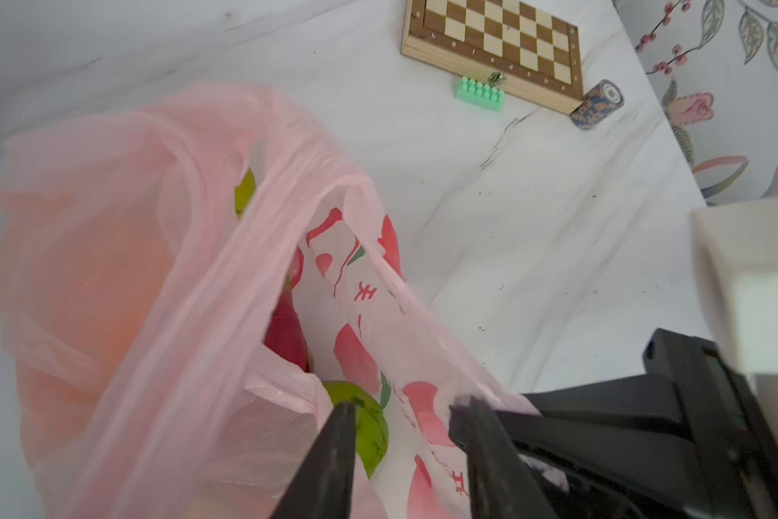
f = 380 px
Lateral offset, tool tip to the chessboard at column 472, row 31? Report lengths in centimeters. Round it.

right 7 cm

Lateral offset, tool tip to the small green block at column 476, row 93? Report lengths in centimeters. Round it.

right 7 cm

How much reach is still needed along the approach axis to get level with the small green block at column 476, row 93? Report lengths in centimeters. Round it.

39 cm

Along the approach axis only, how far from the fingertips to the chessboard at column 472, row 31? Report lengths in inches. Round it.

17 in

